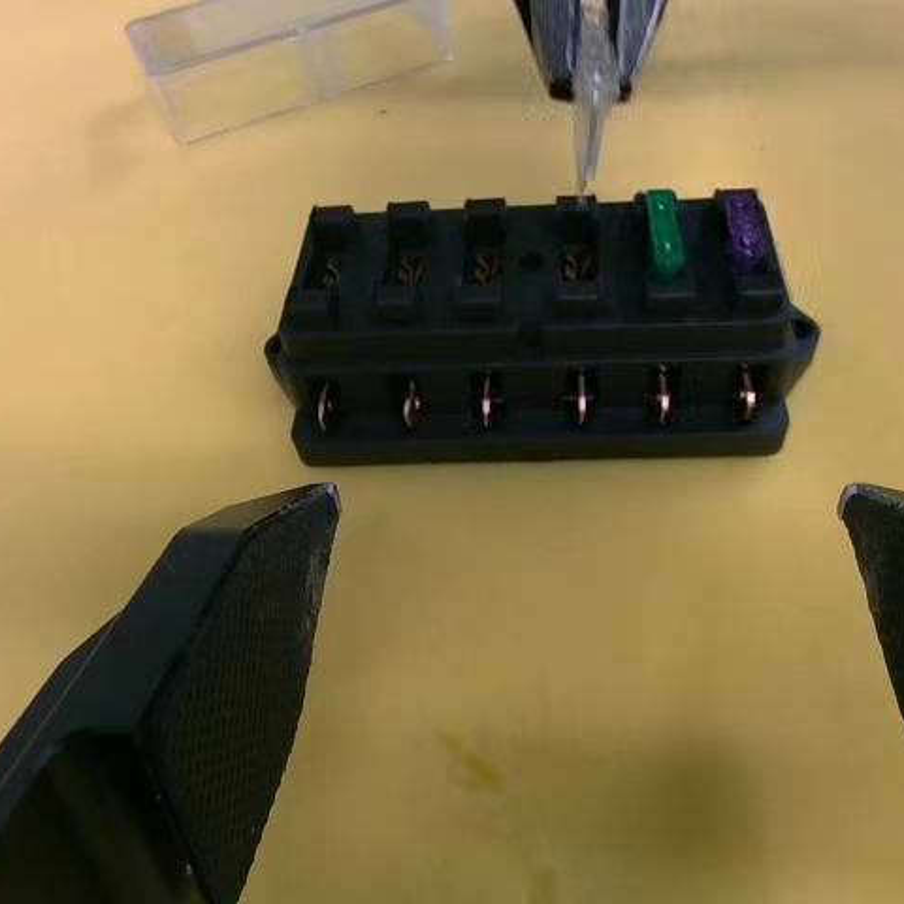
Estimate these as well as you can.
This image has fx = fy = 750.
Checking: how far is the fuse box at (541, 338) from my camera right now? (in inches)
5.0 in
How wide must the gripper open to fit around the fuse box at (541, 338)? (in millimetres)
50 mm
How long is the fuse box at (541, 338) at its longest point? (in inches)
4.0 in
